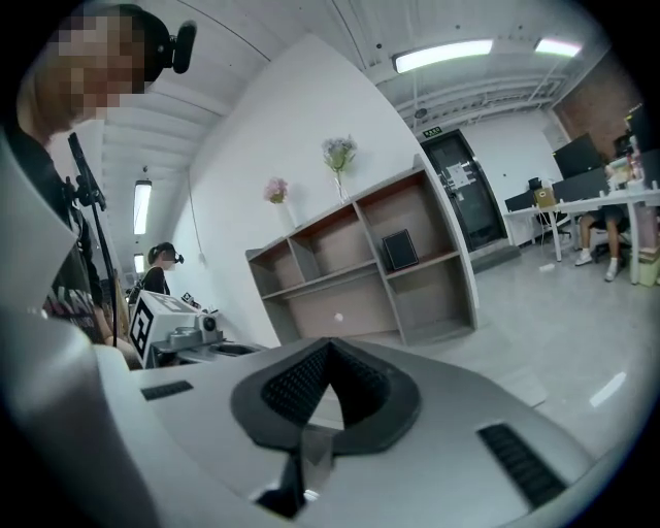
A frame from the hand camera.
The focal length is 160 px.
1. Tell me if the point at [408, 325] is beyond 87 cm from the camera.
nope
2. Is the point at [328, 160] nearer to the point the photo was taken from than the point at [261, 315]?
yep
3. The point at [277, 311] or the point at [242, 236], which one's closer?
the point at [277, 311]
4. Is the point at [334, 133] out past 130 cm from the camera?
nope
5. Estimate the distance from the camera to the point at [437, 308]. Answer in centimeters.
about 47.9 cm
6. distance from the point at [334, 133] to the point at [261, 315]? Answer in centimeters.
about 109.3 cm
